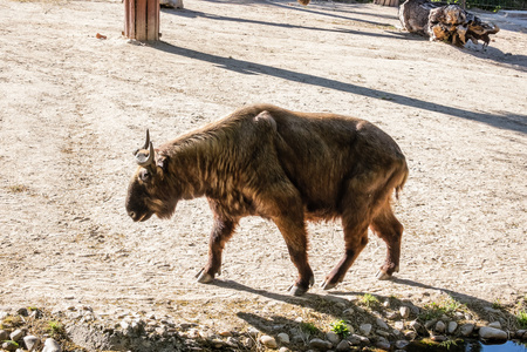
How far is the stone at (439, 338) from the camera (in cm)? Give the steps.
Opposite edges: (430, 338), (447, 338)
Real span ≈ 14.0 cm
Apparent span = 447 − 430 = 17 px
Focal length ≈ 660 px
Depth = focal length × real span / apparent span = 660 × 14.0 / 17 = 543.5 cm
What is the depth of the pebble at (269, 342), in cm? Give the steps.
Opposite edges: (259, 339), (277, 345)
Real span ≈ 14.8 cm
Apparent span = √((277 − 259)² + (345 − 339)²) = 19 px
Depth = focal length × real span / apparent span = 660 × 14.8 / 19 = 514.1 cm
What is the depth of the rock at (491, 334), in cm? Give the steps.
Opposite edges: (478, 332), (507, 333)
Real span ≈ 24.0 cm
Apparent span = √((507 − 478)² + (333 − 332)²) = 29 px
Depth = focal length × real span / apparent span = 660 × 24.0 / 29 = 546.2 cm
